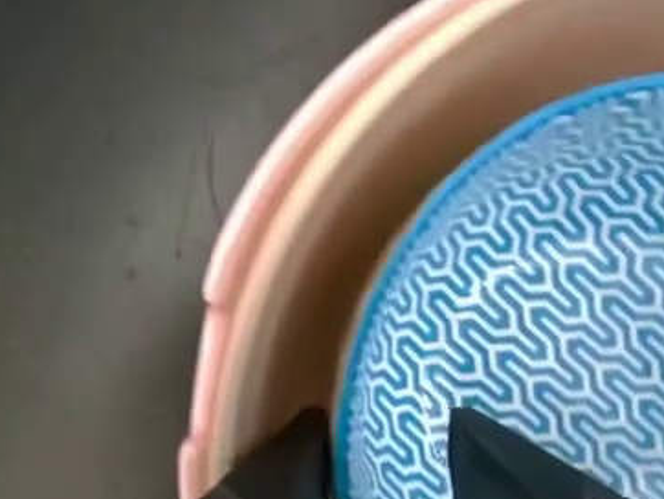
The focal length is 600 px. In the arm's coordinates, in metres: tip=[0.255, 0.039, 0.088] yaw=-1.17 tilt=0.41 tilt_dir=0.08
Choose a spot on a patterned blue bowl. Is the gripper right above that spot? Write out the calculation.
Patterned blue bowl: at (641, 347)
Going straight down, the gripper lands at: (389, 437)
Gap right in the picture ≈ 0.045 m
Gap up in the picture ≈ 0.017 m
Picture right, in the arm's axes = (cos(yaw), sin(yaw)) = (cos(-1.17), sin(-1.17)) = (0.390, -0.921)
Picture up, in the arm's axes = (-sin(yaw), cos(yaw)) = (0.921, 0.390)
Move = gap right × picture right + gap up × picture up = 0.045 × (0.390, -0.921) + 0.017 × (0.921, 0.390) = (0.033, -0.035) m
Target = tip + move = (0.255, 0.039) + (0.033, -0.035) = (0.288, 0.004) m
Length of the move = √(0.033² + (-0.035)²) = 0.048 m
Lined up (within 0.02 m)? 0.048 ≥ 0.02, so no
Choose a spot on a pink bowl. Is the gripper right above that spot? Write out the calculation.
Pink bowl: at (294, 239)
Going straight down, the gripper lands at: (389, 437)
Gap right in the picture ≈ -0.018 m
Gap up in the picture ≈ 0.034 m
Picture right, in the arm's axes = (cos(yaw), sin(yaw)) = (cos(-1.17), sin(-1.17)) = (0.390, -0.921)
Picture up, in the arm's axes = (-sin(yaw), cos(yaw)) = (0.921, 0.390)
Move = gap right × picture right + gap up × picture up = -0.018 × (0.390, -0.921) + 0.034 × (0.921, 0.390) = (0.024, 0.030) m
Target = tip + move = (0.255, 0.039) + (0.024, 0.030) = (0.279, 0.069) m
Length of the move = √(0.024² + 0.030²) = 0.038 m
Lined up (within 0.02 m)? 0.038 ≥ 0.02, so no
